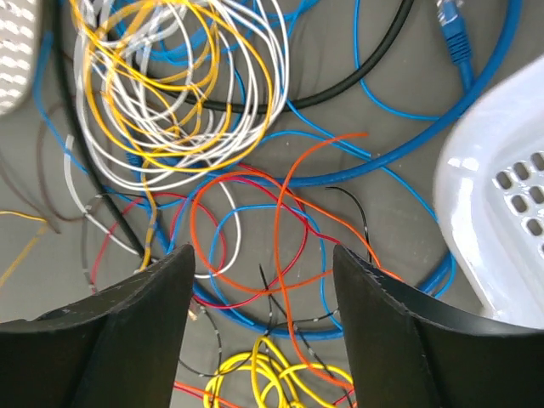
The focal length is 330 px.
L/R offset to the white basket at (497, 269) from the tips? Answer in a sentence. To line the gripper up with the white basket at (497, 269), it needs to move 7.5 cm right.
